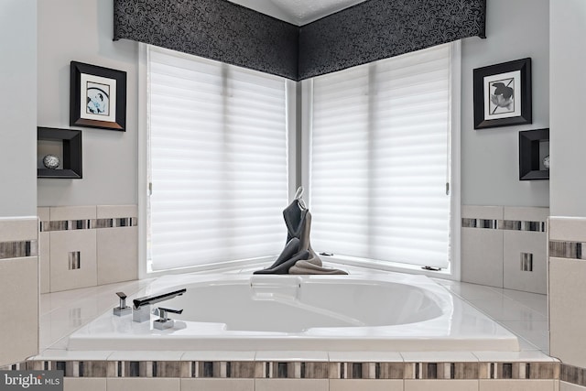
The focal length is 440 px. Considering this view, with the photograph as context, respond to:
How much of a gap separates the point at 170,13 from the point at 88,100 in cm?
77

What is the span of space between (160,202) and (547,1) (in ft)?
8.07

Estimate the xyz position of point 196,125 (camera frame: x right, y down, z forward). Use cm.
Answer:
(-66, -47, 297)

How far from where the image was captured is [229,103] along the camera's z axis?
10.4 feet

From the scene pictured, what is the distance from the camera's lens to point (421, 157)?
2.84 metres

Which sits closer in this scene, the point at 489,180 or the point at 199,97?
the point at 489,180

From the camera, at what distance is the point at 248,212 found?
10.8 ft

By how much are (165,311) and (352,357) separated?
722 millimetres

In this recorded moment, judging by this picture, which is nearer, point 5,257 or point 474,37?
point 5,257

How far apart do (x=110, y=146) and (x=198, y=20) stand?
1.02 m

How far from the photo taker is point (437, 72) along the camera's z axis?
9.11ft

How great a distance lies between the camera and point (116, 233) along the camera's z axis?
8.41 feet

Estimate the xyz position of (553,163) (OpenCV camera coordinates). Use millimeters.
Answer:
(911, -112, 1531)

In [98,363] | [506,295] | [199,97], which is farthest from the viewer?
[199,97]

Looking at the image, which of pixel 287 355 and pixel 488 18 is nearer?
pixel 287 355

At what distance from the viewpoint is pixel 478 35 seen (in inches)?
97.4

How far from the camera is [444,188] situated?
2.72 meters

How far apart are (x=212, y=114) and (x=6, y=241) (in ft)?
5.97

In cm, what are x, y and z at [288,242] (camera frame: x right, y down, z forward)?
(-3, 30, 285)

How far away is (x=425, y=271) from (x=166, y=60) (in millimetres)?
2137

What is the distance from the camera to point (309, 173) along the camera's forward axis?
11.6 ft

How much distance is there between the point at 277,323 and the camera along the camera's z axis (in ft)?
8.03

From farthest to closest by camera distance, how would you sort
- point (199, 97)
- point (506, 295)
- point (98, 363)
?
point (199, 97) > point (506, 295) > point (98, 363)
